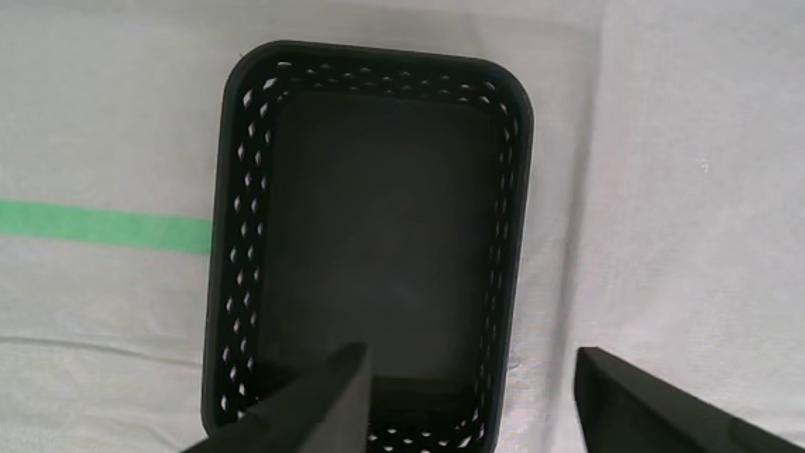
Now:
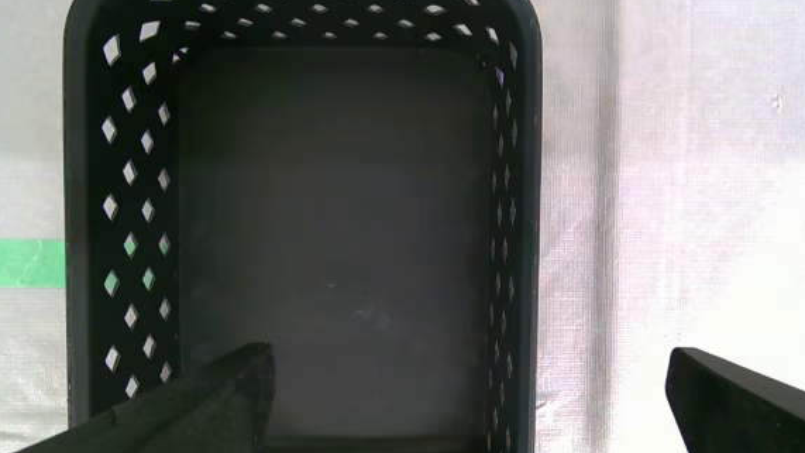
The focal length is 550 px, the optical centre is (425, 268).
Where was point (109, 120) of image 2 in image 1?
[241, 145]
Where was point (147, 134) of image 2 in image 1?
[258, 152]
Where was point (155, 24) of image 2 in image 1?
[274, 79]
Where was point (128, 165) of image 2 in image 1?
[248, 175]
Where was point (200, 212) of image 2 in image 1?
[285, 207]
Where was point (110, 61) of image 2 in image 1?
[245, 106]
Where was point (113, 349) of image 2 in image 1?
[230, 298]
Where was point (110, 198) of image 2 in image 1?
[238, 198]
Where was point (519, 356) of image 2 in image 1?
[500, 326]
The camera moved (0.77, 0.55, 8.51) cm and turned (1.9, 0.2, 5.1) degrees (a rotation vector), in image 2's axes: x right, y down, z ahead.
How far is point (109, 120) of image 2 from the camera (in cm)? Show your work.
Same point in image 1: (241, 145)
Lens distortion: small
Corrected for the turn = (241, 145) rotated by (-1.9, -0.2, -5.1) degrees = (231, 181)
Disparity in x = 231 - 109 = 122 px
Pixels from centre = 231 - 425 = -194 px
Depth = (focal length * move right - pixels from centre * move ahead) / disparity = (550 * 0.77 - (-194) * 8.51) / 122 = (423.5 - (-1650.94)) / 122 = 2074.44 / 122 = 17.0 cm
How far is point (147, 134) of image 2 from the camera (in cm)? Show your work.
Same point in image 1: (258, 152)
Lens distortion: small
Corrected for the turn = (258, 152) rotated by (-1.9, -0.2, -5.1) degrees = (248, 186)
Disparity in x = 248 - 147 = 101 px
Pixels from centre = 248 - 425 = -177 px
Depth = (focal length * move right - pixels from centre * move ahead) / disparity = (550 * 0.77 - (-177) * 8.51) / 101 = (423.5 - (-1506.27)) / 101 = 1929.77 / 101 = 19.1 cm
